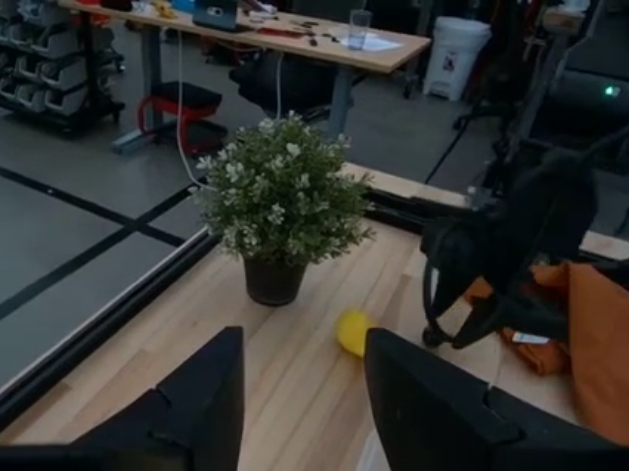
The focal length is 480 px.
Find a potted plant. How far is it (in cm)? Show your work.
Pixel: (284, 204)
Opposite edges: (240, 130), (324, 259)
Size in the image = sqrt((324 - 240)**2 + (259 - 130)**2) = 154 px
Real size ~ 15.8 cm
Depth = focal length * real size / size in the image = 480 * 15.8 / 154 = 49.2 cm
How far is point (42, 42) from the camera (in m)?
2.846
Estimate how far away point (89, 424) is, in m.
0.441
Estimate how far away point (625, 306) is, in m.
0.560
